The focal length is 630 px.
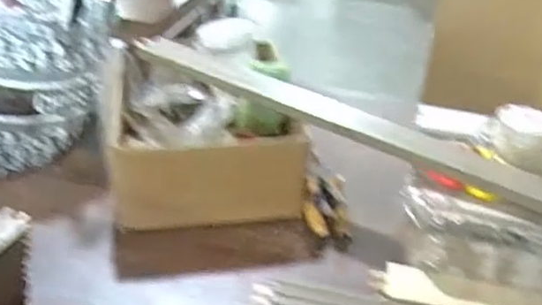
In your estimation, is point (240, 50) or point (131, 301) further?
point (240, 50)

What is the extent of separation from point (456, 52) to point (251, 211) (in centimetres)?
68.3

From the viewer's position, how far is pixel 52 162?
904 mm

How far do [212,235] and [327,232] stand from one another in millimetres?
147

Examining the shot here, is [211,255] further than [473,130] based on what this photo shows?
No

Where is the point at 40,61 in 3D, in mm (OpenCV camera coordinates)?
(-297, -117, 825)

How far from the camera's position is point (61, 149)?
91.0 cm

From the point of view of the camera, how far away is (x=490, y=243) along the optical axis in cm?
68.2

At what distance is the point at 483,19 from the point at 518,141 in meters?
0.507

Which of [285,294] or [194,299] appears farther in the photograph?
[194,299]

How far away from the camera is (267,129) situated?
89.0cm

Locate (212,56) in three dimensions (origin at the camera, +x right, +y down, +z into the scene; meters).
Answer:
(-0.086, -0.140, 0.929)

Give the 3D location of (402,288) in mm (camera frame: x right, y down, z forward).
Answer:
(144, 149, 691)

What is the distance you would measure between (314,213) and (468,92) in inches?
22.88

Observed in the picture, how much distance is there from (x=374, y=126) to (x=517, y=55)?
0.476 m

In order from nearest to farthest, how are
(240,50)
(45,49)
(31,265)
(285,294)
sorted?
(285,294) < (31,265) < (45,49) < (240,50)

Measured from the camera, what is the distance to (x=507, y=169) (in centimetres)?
78.2

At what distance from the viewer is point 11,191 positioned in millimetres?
846

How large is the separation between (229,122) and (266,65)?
0.318 ft

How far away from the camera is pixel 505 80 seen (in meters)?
1.201

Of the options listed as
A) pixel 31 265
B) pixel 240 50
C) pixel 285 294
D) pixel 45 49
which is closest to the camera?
pixel 285 294

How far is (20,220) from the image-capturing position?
2.211 ft

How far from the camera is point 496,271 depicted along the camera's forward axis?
70.4cm
